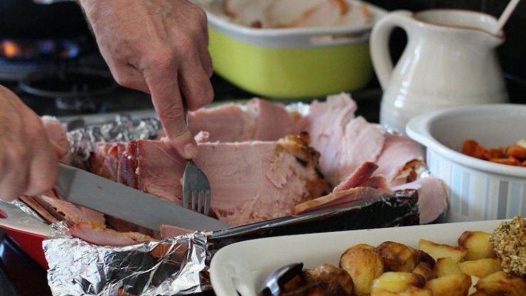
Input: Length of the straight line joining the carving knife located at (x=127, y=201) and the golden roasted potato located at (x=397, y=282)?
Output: 297 mm
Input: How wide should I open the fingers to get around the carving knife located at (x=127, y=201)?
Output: 30 mm
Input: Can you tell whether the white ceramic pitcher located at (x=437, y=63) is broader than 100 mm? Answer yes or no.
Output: yes
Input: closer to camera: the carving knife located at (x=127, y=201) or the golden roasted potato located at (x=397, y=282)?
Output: the golden roasted potato
